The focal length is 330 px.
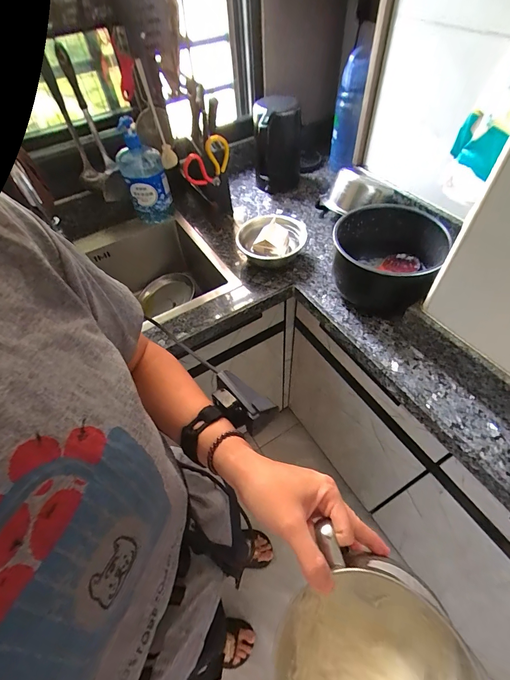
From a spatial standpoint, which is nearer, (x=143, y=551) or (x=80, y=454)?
(x=80, y=454)

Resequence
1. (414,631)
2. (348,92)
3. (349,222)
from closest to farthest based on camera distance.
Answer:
(414,631), (349,222), (348,92)

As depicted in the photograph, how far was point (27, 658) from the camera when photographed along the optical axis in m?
0.157

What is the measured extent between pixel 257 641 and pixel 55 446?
3.874ft

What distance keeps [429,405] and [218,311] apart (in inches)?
18.52

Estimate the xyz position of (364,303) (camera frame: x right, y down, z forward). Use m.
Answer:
(0.278, -0.093, 0.826)

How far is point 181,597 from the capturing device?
30.9cm

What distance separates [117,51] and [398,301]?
90.3 centimetres

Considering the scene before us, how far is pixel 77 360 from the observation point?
0.212m

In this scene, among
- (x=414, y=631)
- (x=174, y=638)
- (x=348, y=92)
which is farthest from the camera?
(x=348, y=92)

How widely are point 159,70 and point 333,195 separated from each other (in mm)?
512

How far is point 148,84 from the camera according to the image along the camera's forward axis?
827mm

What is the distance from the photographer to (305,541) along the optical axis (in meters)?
0.246

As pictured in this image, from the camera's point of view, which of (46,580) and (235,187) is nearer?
(46,580)

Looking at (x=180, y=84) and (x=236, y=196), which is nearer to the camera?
(x=180, y=84)

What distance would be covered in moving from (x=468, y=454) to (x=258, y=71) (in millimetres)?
1144

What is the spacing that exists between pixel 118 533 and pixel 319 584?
5.98 inches

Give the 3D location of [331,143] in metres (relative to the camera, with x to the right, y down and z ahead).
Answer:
(0.248, -0.638, 1.059)

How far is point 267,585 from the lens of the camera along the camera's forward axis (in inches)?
42.48

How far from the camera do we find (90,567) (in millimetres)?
186

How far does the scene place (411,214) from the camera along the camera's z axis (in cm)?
72.2

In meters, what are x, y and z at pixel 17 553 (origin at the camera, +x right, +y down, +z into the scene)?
(-0.112, 0.101, 0.154)

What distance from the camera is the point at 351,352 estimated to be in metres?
0.702
